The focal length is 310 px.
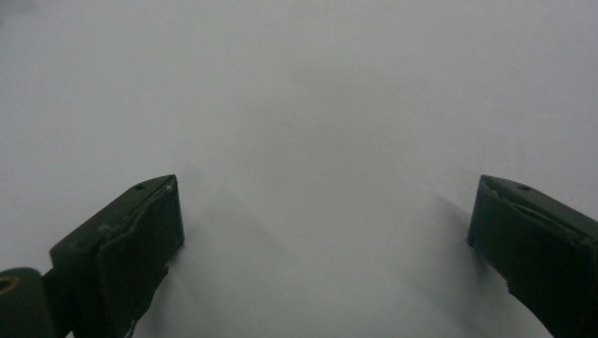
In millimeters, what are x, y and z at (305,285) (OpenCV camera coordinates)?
(2, 39, 103)

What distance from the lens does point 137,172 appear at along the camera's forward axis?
119 mm

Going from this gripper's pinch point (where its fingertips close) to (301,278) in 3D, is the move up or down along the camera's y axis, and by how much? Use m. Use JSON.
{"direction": "down", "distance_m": 0.031}

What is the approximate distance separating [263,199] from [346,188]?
0.032m

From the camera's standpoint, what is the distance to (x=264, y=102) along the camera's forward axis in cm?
13.2

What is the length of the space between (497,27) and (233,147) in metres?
0.138

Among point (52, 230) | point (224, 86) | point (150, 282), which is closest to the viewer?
point (150, 282)

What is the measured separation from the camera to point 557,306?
0.199ft

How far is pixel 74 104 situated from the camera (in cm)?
13.2

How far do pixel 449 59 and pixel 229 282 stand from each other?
0.134m

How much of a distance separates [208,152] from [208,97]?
27 millimetres

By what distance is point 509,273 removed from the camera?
72mm

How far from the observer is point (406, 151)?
0.123 m

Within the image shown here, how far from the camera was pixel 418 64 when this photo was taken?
0.137 metres

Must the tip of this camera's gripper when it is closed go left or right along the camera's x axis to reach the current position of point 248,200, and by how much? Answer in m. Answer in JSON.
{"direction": "left", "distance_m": 0.027}

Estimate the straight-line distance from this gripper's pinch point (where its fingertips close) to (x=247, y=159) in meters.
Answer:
0.032

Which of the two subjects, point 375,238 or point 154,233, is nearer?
point 154,233

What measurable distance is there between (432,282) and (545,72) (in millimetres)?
112

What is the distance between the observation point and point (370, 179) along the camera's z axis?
0.391 ft

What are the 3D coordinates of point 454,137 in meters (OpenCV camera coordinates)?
(0.065, -0.013, 0.126)

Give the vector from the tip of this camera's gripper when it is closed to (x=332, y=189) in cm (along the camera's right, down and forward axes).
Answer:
(0.4, 0.1, 0.5)

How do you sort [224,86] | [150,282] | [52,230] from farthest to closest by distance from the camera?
[224,86] → [52,230] → [150,282]

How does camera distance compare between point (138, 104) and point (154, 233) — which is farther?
point (138, 104)

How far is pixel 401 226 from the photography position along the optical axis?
0.112 m

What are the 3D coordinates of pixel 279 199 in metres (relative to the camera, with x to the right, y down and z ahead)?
(-0.007, 0.012, 0.115)

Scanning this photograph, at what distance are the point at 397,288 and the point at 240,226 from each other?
0.058m

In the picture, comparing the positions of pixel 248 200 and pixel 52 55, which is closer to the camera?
pixel 248 200
